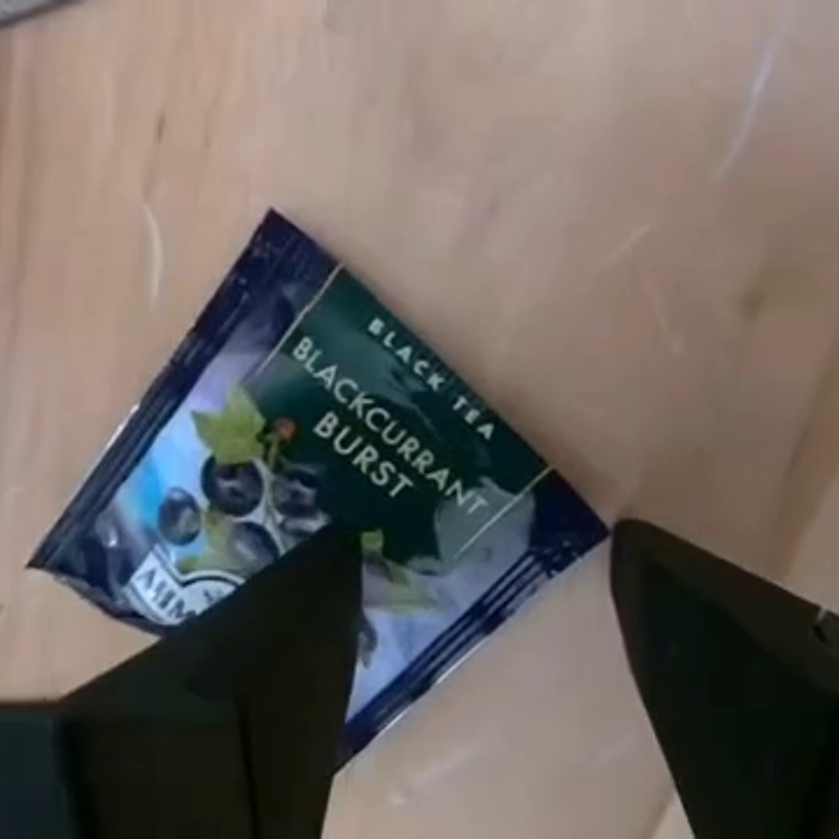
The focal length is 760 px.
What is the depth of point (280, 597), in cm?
7.9
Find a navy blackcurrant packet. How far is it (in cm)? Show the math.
Pixel: (304, 427)
Edge pixels: (151, 387), (497, 625)
Size in pixels = √((497 − 151)² + (625 − 387)²) = 420 px
Actual size ≈ 6.5 cm
Distance = focal length × actual size ÷ size in pixels = 760 × 6.5 ÷ 420 = 11.8 cm
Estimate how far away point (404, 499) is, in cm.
11.1
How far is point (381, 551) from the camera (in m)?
0.114
